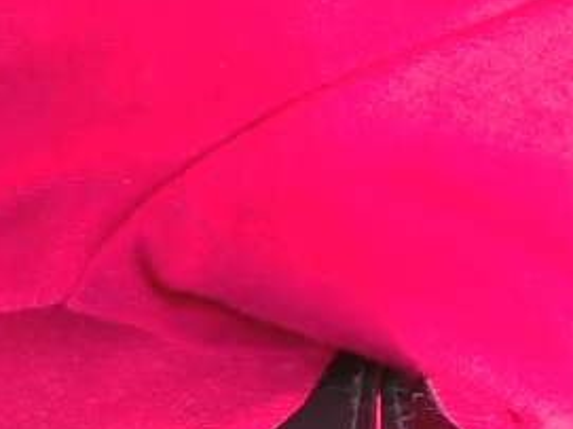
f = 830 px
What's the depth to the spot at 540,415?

~15.1 cm

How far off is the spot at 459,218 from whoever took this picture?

~13.6 cm

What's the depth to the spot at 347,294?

~13.0 cm

